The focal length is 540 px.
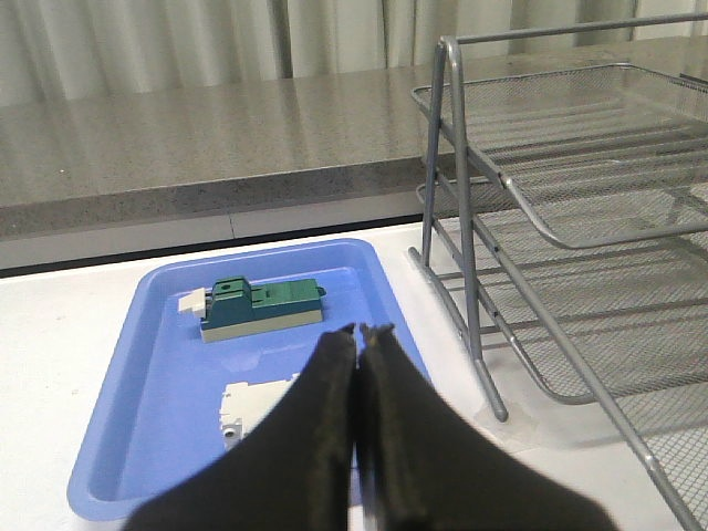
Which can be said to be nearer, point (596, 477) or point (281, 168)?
point (596, 477)

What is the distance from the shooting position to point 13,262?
706 mm

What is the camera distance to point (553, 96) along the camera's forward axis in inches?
25.95

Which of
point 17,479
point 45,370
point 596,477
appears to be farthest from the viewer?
point 45,370

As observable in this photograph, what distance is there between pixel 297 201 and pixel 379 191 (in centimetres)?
11.2

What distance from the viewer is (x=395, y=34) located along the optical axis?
3.785ft

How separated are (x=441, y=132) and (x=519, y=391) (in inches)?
9.41

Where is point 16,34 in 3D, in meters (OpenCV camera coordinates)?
(-0.712, -0.433, 1.146)

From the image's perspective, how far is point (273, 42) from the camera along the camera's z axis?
112.3cm

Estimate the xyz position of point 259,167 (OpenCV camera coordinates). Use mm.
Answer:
(-127, -97, 720)

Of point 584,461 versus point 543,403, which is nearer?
point 584,461

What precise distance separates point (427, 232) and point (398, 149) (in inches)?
7.41

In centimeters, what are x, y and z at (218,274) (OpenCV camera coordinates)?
(-16.0, 4.0, 63.6)

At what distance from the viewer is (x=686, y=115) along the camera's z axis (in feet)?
1.805

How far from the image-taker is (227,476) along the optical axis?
64 mm

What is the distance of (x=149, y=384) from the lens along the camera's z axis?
49.1cm

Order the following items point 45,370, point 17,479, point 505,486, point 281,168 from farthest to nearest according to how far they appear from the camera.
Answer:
point 281,168 > point 45,370 > point 17,479 > point 505,486

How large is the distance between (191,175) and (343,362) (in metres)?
0.659

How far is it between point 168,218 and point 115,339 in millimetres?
193

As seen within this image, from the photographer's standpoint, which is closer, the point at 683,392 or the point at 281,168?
the point at 683,392

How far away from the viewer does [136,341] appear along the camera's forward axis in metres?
0.518

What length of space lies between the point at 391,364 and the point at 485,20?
1225 millimetres

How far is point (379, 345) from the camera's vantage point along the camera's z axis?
10.3cm
